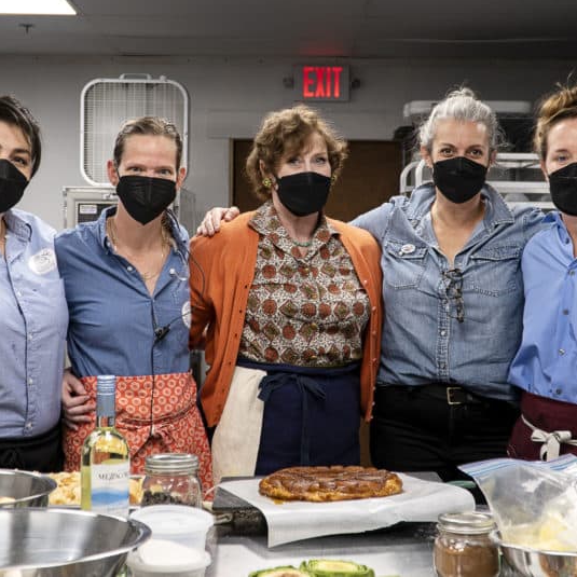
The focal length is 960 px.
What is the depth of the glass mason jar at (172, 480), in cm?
155.2
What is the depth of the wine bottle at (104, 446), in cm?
145.2
